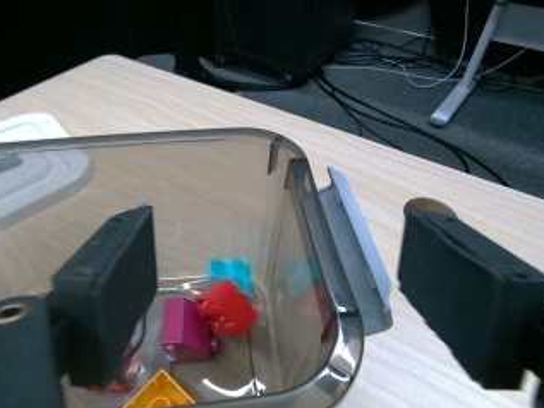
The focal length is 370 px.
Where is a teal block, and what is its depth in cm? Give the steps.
Position in the image: (232, 273)
Edges: (210, 276), (251, 276)
Size in pixels = 251 - 210 = 41 px
Physical size ≈ 3.2 cm
Distance = focal length * physical size / size in pixels = 370 * 3.2 / 41 = 28.9 cm
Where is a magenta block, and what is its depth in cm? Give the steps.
Position in the image: (186, 331)
Edges: (189, 299), (189, 360)
Size in pixels = 360 - 299 = 61 px
Physical size ≈ 4.0 cm
Distance = focal length * physical size / size in pixels = 370 * 4.0 / 61 = 24.3 cm
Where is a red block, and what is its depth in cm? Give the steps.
Position in the image: (225, 309)
Edges: (205, 289), (248, 332)
Size in pixels = sqrt((248 - 205)^2 + (332 - 289)^2) = 61 px
Physical size ≈ 4.2 cm
Distance = focal length * physical size / size in pixels = 370 * 4.2 / 61 = 25.5 cm
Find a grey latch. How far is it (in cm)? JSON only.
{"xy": [352, 246], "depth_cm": 17.6}
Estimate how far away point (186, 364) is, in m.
0.252
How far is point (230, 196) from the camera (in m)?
0.255
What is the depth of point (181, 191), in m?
0.252
